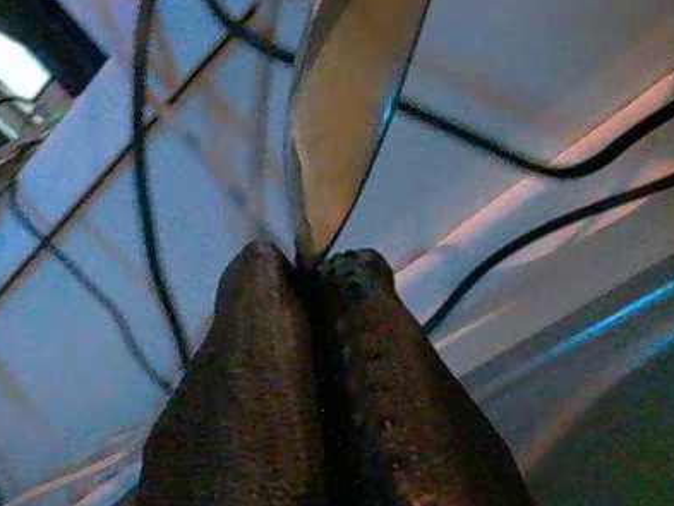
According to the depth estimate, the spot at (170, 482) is 62 mm from the camera.
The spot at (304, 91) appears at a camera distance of 93 mm.
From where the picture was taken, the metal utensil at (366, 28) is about 90 mm away.
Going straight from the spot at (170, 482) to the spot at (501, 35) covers 293 mm.
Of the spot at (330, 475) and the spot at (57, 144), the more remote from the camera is the spot at (57, 144).
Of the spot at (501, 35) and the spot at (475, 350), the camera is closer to the spot at (501, 35).
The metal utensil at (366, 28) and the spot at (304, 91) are 11 mm apart.
